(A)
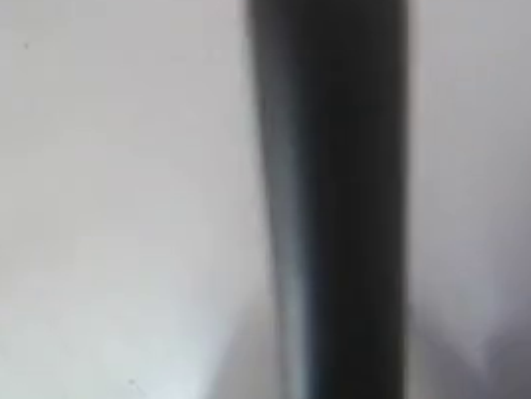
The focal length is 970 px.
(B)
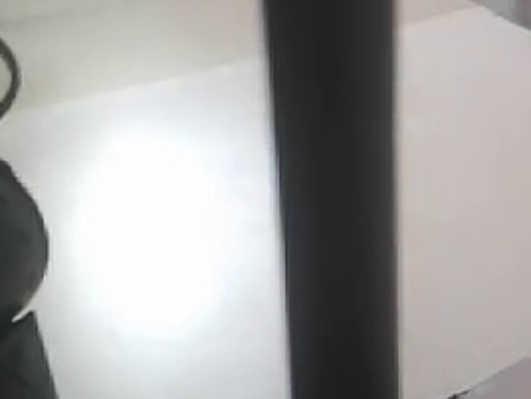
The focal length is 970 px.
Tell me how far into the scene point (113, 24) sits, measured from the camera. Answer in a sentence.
Seen from the camera, point (113, 24) lies at a depth of 1.433 m.

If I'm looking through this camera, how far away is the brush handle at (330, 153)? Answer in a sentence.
The range from the camera to the brush handle at (330, 153) is 0.081 m.

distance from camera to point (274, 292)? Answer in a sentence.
Along the camera's viewing axis, point (274, 292) is 0.701 m out.

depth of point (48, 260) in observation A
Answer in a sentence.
The estimated depth of point (48, 260) in observation A from the camera is 0.204 m.

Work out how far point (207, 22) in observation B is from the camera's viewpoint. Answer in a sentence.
Point (207, 22) in observation B has a depth from the camera of 1.381 m.

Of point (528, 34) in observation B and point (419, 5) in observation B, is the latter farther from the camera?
yep

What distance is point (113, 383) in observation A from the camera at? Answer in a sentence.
The estimated depth of point (113, 383) in observation A from the camera is 0.207 m.

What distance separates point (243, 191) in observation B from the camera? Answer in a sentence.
The depth of point (243, 191) in observation B is 0.863 m.

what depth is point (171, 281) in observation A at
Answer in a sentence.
Relative to the camera, point (171, 281) in observation A sits at a depth of 0.164 m.

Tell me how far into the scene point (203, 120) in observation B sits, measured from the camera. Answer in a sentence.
Looking through the camera, point (203, 120) in observation B is about 1.039 m away.

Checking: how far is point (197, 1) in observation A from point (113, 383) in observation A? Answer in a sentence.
Point (113, 383) in observation A lies at a distance from point (197, 1) in observation A of about 0.108 m.

